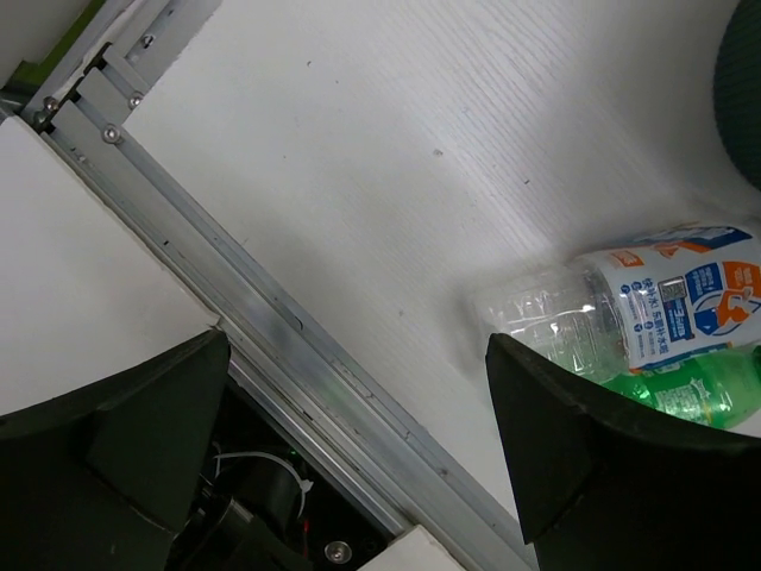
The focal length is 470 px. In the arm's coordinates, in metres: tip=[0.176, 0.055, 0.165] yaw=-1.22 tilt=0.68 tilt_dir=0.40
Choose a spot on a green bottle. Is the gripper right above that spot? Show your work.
Green bottle: pixel (711, 389)
Going straight down, the gripper lands at: (375, 266)
Gap right in the picture ~ 0.182 m
Gap up in the picture ~ -0.055 m
Picture right, in the arm's axes = (cos(yaw), sin(yaw)) = (cos(-1.22), sin(-1.22)) = (0.344, -0.939)
Picture up, in the arm's axes = (-sin(yaw), cos(yaw)) = (0.939, 0.344)
Move = gap right * picture right + gap up * picture up = 0.182 * (0.344, -0.939) + (-0.055) * (0.939, 0.344) = (0.011, -0.190) m
Target = tip + move = (0.176, 0.055) + (0.011, -0.190) = (0.187, -0.135) m
Distance to move = sqrt(0.011**2 + (-0.190)**2) = 0.190 m
Lined up (within 0.02 m)? 0.190 >= 0.02, so no
